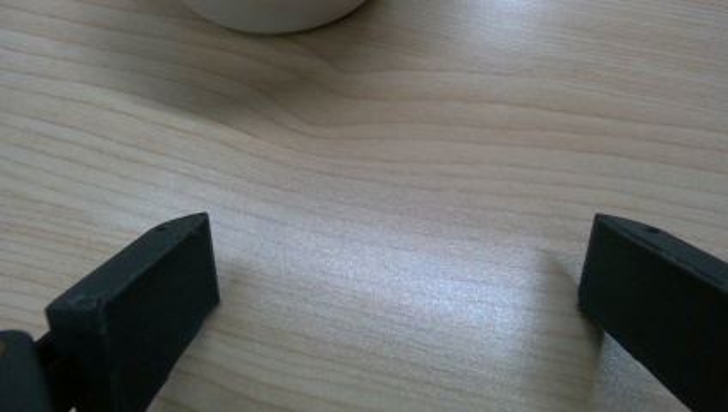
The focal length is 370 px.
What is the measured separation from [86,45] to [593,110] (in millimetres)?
183

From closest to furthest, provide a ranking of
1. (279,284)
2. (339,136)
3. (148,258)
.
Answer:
1. (148,258)
2. (279,284)
3. (339,136)

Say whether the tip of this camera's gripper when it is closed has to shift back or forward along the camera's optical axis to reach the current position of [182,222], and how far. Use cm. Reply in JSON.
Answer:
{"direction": "back", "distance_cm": 3.4}

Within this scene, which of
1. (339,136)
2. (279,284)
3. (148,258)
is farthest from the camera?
(339,136)

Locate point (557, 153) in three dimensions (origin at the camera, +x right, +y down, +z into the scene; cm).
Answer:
(6.1, -1.6, 11.6)

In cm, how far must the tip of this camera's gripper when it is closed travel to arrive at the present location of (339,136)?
3.4

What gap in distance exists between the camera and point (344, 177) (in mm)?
113

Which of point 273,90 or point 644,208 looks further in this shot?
point 273,90

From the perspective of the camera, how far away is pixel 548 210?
108mm

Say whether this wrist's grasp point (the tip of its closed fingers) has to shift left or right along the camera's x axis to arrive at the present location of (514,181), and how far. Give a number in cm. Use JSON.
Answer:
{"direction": "right", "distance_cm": 3.7}

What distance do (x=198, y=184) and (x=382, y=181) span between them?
0.182ft

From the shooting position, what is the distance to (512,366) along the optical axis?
0.09 metres

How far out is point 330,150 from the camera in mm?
117

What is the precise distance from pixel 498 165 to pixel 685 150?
0.198 feet

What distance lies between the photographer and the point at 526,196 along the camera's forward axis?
11.0 cm

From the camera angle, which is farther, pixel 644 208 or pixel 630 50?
pixel 630 50

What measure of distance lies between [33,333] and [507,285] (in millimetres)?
122

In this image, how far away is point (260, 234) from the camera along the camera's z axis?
0.345ft

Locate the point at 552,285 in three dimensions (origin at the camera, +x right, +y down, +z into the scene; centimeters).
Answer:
(5.0, 2.1, 9.8)

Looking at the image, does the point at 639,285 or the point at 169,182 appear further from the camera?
the point at 169,182

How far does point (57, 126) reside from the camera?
0.12m

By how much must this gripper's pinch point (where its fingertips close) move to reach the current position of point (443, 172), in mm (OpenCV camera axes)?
(16, -17, 1)

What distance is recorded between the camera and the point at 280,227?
0.348 ft

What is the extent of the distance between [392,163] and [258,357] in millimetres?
65

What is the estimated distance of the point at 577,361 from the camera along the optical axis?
0.297 feet

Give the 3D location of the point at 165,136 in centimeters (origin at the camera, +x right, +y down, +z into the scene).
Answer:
(-6.4, -2.2, 12.0)

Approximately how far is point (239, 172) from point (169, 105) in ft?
0.13
